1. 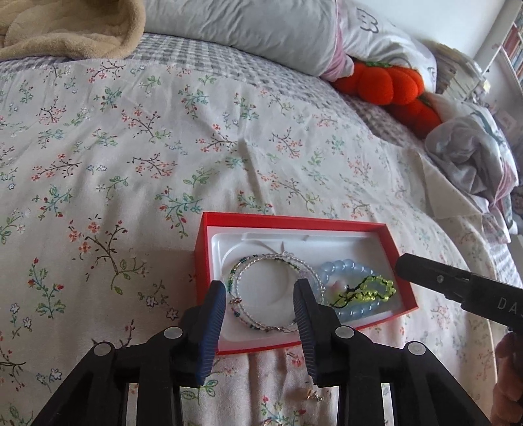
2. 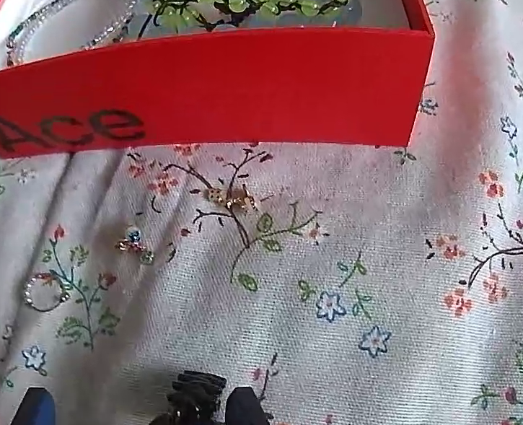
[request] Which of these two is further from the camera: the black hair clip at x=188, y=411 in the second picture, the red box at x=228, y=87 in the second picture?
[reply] the red box
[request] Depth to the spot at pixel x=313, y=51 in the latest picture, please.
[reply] 12.0 centimetres
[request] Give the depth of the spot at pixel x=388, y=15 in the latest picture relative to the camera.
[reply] 13.2 centimetres
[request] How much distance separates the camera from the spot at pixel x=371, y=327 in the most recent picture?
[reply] 13.2 centimetres
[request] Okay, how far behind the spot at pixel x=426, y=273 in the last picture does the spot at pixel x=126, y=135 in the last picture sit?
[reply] 2.8 centimetres
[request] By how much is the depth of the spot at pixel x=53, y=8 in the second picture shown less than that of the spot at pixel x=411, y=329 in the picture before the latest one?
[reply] 5.4 centimetres
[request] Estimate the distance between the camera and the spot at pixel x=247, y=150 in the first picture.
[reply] 31.9 centimetres
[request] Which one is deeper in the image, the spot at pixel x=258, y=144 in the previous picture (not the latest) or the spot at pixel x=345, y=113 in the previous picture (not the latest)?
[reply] the spot at pixel x=345, y=113 in the previous picture (not the latest)
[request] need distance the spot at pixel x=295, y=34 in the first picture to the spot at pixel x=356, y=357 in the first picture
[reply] 66.3 centimetres
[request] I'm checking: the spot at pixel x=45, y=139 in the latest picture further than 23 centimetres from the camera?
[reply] no
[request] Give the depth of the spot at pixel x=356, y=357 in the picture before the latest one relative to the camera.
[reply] 6.3 centimetres
